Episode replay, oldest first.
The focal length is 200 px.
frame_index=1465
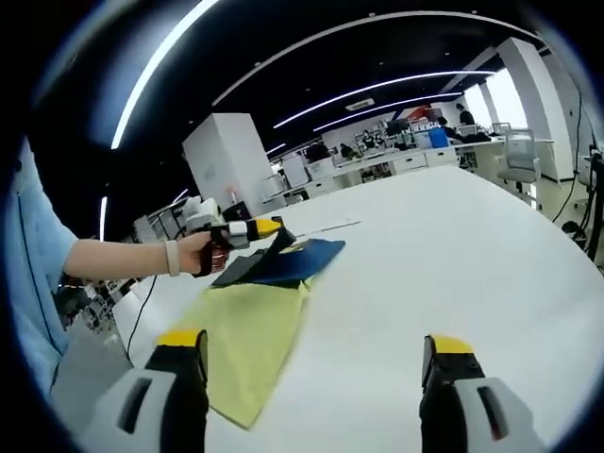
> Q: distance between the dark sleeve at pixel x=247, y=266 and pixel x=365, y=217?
34.6 centimetres
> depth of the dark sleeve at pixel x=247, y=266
50.7 centimetres
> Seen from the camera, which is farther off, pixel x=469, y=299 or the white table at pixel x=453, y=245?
the white table at pixel x=453, y=245
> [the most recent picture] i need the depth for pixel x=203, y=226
32.5 centimetres
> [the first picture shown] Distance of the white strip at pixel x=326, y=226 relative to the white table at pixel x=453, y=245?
37.9 centimetres
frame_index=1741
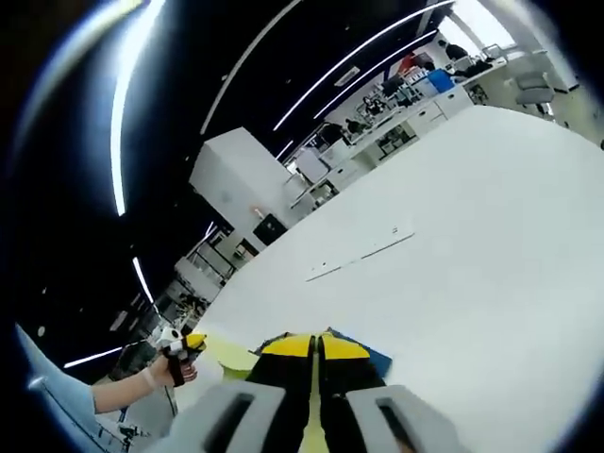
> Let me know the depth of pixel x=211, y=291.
533.6 centimetres
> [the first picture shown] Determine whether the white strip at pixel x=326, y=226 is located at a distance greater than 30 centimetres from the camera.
yes
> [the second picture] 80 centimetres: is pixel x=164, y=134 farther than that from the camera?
yes
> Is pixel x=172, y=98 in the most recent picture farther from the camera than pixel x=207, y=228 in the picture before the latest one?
yes
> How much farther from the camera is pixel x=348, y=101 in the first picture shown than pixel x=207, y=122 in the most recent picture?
225.3 centimetres
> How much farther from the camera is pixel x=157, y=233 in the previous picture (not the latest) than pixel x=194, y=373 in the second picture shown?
436.4 centimetres
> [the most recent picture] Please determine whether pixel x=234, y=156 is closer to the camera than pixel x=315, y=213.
no
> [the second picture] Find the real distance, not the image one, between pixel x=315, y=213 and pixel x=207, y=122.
264.3 centimetres
